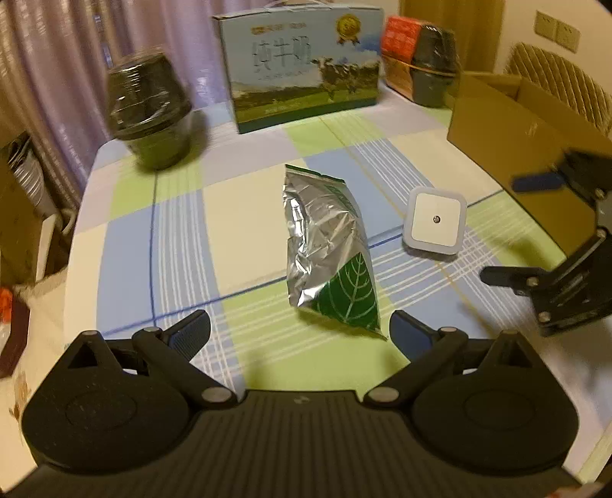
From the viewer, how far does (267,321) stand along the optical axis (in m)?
0.241

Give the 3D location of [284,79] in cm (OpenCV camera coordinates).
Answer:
(-2.5, -25.4, 39.0)

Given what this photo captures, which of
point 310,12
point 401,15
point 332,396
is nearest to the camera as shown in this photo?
point 332,396

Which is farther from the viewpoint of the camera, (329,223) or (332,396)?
(329,223)

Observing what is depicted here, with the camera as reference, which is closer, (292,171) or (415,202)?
(415,202)

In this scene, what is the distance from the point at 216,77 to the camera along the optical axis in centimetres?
111.9

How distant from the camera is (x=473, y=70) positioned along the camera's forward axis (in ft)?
2.310

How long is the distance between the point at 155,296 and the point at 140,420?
239 mm

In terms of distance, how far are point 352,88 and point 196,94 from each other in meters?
0.998

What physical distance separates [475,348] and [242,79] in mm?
423

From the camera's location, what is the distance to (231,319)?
24.2 centimetres

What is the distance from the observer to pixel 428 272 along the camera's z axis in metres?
0.261

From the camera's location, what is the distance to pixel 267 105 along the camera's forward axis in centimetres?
41.3

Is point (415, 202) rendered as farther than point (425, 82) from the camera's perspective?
No

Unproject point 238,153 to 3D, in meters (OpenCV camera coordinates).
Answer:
(-0.092, -0.132, 0.402)

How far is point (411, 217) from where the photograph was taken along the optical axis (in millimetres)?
265

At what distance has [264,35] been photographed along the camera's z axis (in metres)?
0.324

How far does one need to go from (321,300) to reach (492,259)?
0.206 meters

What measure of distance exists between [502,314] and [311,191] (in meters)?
0.227

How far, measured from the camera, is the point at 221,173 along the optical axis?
37.4cm

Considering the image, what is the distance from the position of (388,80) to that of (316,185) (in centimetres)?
43.6

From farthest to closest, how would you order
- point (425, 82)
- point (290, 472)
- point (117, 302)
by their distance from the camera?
point (425, 82) > point (117, 302) > point (290, 472)

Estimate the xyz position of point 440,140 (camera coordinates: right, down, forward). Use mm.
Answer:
(233, -171, 412)
